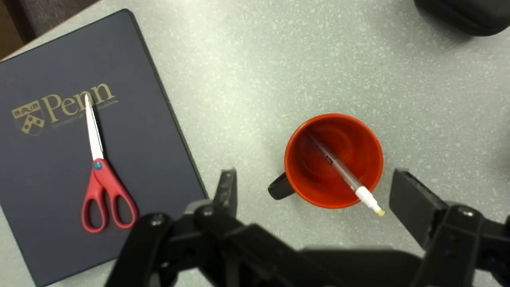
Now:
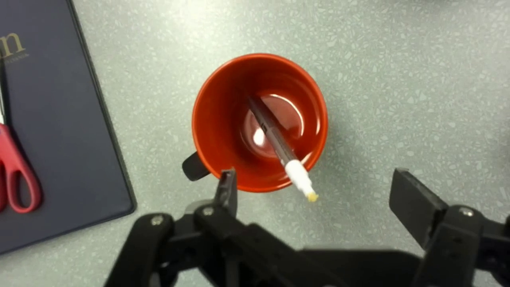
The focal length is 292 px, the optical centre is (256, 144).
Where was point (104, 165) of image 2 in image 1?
[188, 186]
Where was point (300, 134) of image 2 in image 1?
[347, 157]
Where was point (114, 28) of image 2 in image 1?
[188, 77]
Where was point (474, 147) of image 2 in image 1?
[474, 160]
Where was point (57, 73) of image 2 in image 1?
[143, 115]
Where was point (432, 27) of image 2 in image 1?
[442, 74]
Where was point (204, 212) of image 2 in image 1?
on the gripper
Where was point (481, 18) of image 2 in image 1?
[477, 67]
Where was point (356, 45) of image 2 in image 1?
[386, 88]
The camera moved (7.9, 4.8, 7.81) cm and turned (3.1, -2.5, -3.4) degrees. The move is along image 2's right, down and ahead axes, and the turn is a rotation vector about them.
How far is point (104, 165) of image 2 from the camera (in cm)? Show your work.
In image 1: (188, 186)
Lens distortion: small
Without the rotation = (188, 186) rotated by (-3.1, 2.5, 3.4) degrees = (198, 198)
Shift in x = 198 − 104 = 94 px
Pixels from centre = 198 − 256 = -58 px
Depth = (focal length × move right − pixels from centre × move ahead) / shift = (292 × 7.9 − (-58) × 7.81) / 94 = (2306.8 − (-452.98)) / 94 = 2759.78 / 94 = 29.4 cm
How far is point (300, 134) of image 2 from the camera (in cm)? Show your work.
In image 1: (347, 157)
Lens distortion: small
Without the rotation = (347, 157) rotated by (-3.1, 2.5, 3.4) degrees = (360, 179)
Shift in x = 360 − 300 = 60 px
Pixels from centre = 360 − 256 = 104 px
Depth = (focal length × move right − pixels from centre × move ahead) / shift = (292 × 7.9 − 104 × 7.81) / 60 = (2306.8 − 812.24) / 60 = 1494.56 / 60 = 24.9 cm
